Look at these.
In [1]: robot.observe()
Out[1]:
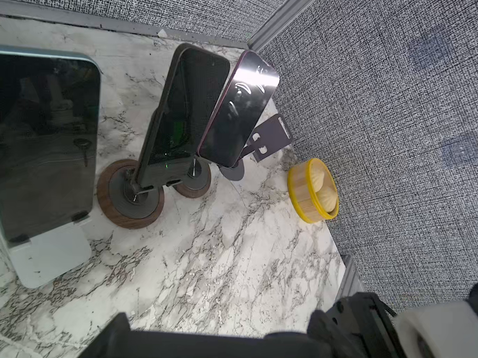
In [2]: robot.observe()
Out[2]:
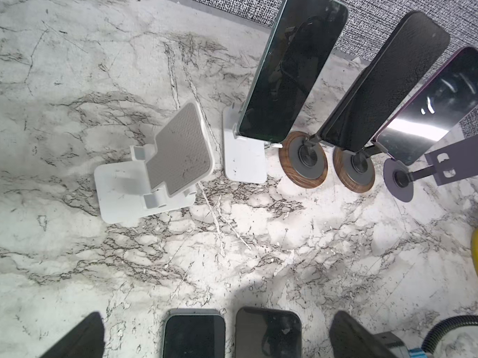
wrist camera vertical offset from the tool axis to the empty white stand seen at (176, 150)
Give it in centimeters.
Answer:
up by 2.2
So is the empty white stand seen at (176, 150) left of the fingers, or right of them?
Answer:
left
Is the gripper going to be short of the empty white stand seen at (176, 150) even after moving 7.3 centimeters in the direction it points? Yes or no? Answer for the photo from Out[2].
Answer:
yes
